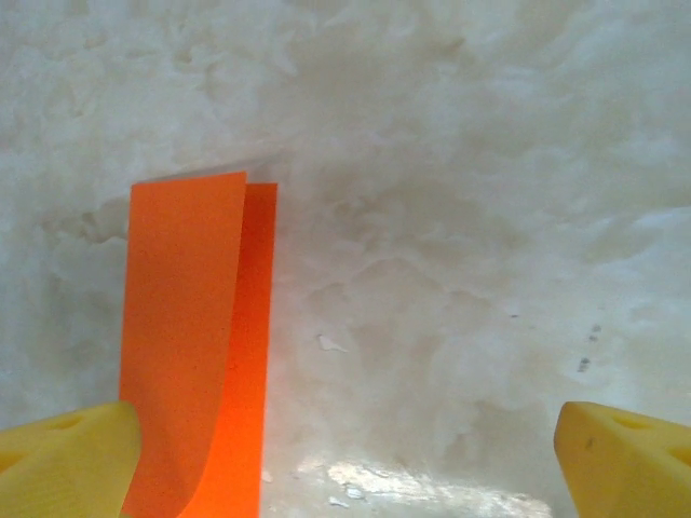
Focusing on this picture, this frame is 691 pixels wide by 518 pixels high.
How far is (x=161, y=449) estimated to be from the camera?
226 millimetres

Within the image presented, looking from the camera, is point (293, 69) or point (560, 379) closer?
point (560, 379)

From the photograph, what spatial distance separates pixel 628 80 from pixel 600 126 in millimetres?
22

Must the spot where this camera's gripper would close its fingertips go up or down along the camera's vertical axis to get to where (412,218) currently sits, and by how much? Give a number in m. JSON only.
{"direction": "up", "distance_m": 0.057}

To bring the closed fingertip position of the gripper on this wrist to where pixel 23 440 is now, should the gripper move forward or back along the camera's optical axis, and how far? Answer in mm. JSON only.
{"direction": "back", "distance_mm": 20}

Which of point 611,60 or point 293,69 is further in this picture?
point 293,69

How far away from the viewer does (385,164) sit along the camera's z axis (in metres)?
0.207

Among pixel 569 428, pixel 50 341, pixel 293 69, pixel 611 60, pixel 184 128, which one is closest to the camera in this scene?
pixel 569 428

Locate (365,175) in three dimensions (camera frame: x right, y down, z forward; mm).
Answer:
(10, -44, 210)

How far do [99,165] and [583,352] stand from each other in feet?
0.943

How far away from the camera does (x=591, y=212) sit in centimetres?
17.8

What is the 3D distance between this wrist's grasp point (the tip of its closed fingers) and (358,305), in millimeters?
116

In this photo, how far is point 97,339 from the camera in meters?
0.260

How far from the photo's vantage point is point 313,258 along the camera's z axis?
0.712 ft

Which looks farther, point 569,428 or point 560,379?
point 560,379

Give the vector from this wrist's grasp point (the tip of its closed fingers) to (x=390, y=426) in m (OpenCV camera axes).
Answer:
(0.021, 0.042, 0.108)

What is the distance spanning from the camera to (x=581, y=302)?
0.584 ft

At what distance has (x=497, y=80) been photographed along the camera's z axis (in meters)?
0.193

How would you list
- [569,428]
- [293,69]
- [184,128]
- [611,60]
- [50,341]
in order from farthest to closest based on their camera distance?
[50,341] > [184,128] > [293,69] > [611,60] > [569,428]

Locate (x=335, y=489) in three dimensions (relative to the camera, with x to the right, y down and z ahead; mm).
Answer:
(-5, 111, 208)

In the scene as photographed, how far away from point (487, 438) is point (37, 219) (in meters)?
0.305

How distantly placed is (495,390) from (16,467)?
170 mm

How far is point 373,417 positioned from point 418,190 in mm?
111

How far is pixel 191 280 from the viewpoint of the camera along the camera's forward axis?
22.4 centimetres

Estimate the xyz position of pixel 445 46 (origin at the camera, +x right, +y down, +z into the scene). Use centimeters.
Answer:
(4.7, -10.3, 20.1)

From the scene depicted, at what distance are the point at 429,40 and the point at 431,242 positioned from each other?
0.321ft

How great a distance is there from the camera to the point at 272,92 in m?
0.229
